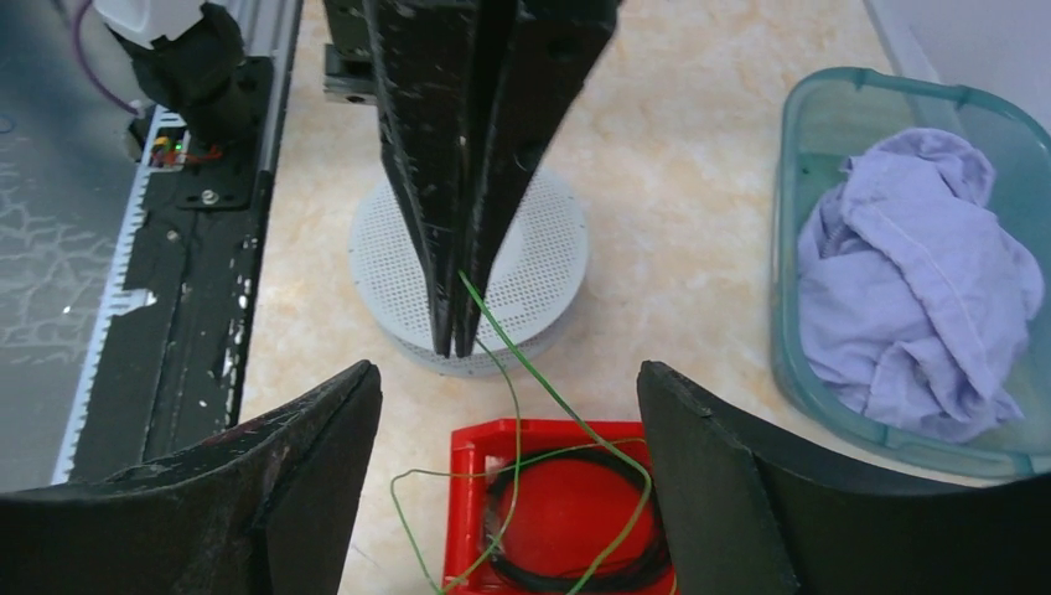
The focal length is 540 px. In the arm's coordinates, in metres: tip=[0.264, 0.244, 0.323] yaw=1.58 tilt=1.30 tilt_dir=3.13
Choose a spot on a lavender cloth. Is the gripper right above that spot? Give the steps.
Lavender cloth: pixel (921, 284)
Where the gripper would land: (492, 485)
Offset right in the picture ≈ 0.335 m
Offset up in the picture ≈ 0.143 m
Picture right, in the arm's axes = (cos(yaw), sin(yaw)) = (cos(1.58), sin(1.58)) = (-0.009, 1.000)
Picture up, in the arm's axes = (-sin(yaw), cos(yaw)) = (-1.000, -0.009)
Move = offset right × picture right + offset up × picture up = 0.335 × (-0.009, 1.000) + 0.143 × (-1.000, -0.009) = (-0.146, 0.334) m
Target = tip + move = (0.264, 0.244) + (-0.146, 0.334) = (0.118, 0.578) m
Length of the move = √((-0.146)² + 0.334²) = 0.365 m
Lined up (within 0.02 m)? 0.365 ≥ 0.02, so no
